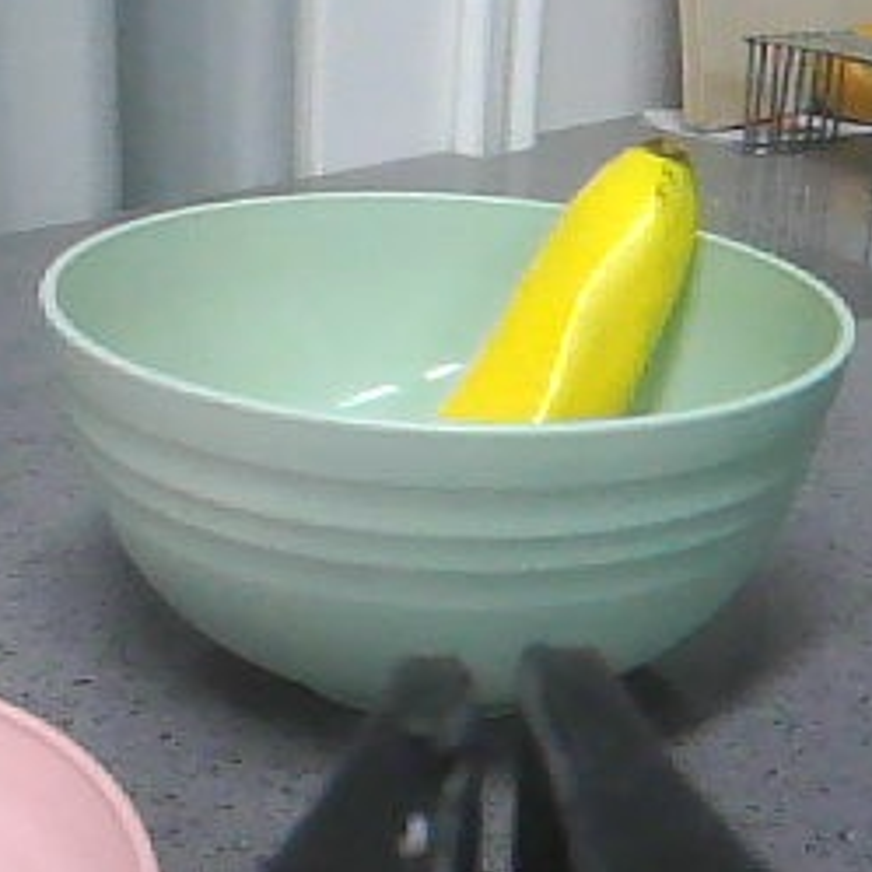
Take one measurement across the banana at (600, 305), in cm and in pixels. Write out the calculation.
Physical size: about 4.1 cm
Edge pixels: (530, 263), (656, 340)
Size in pixels = sqrt((656 - 530)^2 + (340 - 263)^2) = 148 px
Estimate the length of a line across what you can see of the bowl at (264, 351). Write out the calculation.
Physical size: about 16.4 cm
Edge pixels: (82, 450), (814, 450)
Size in pixels = 814 - 82 = 732 px
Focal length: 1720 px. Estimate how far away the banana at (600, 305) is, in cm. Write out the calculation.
Distance from the camera = focal length * physical size / size in pixels = 1720 * 4.1 / 148 = 47.6 cm
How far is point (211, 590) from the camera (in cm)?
37.0
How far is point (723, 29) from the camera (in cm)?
115.0
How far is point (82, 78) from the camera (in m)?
0.832
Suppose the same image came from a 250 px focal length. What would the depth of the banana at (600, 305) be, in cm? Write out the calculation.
Distance from the camera = focal length * physical size / size in pixels = 250 * 4.1 / 148 = 6.9 cm
